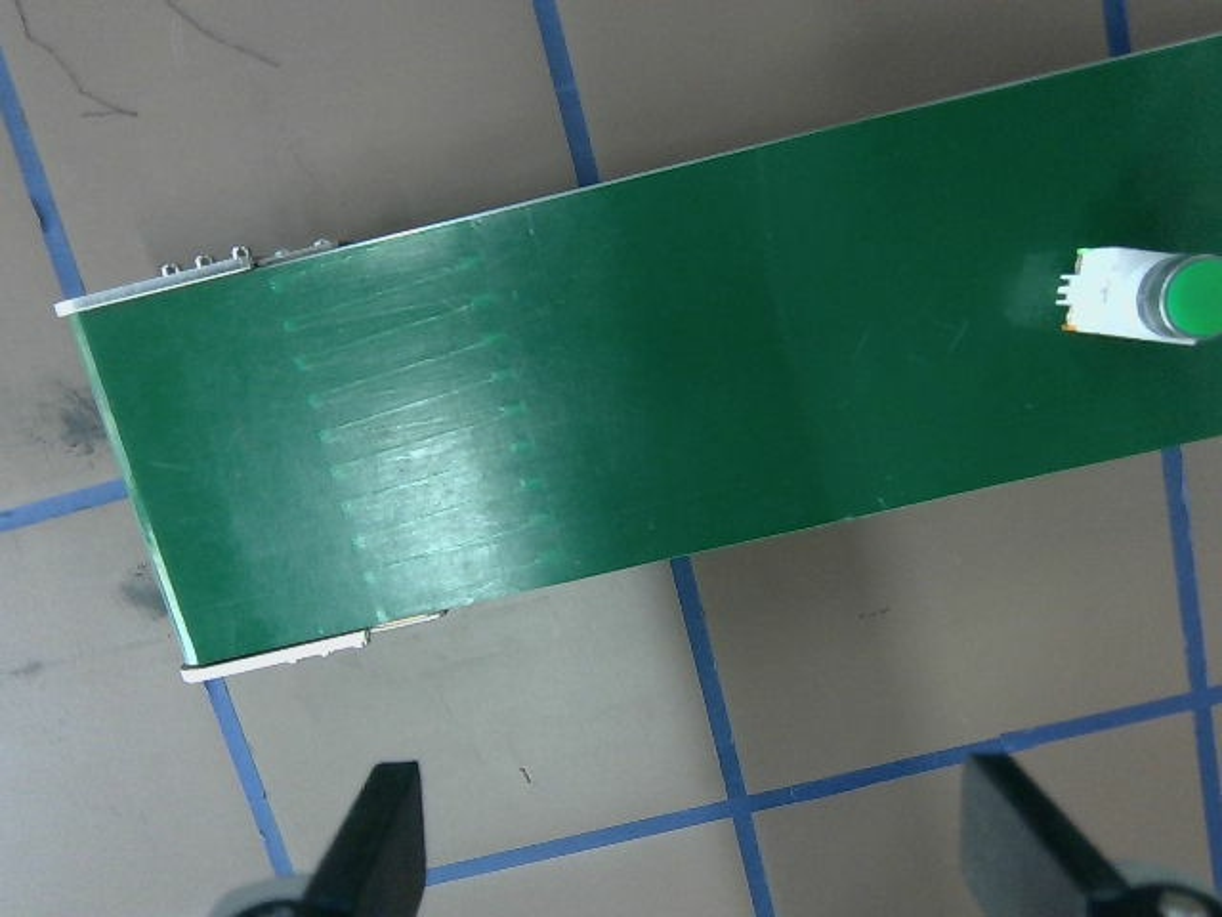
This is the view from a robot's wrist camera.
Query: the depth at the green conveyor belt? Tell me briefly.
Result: 34.4 cm from the camera.
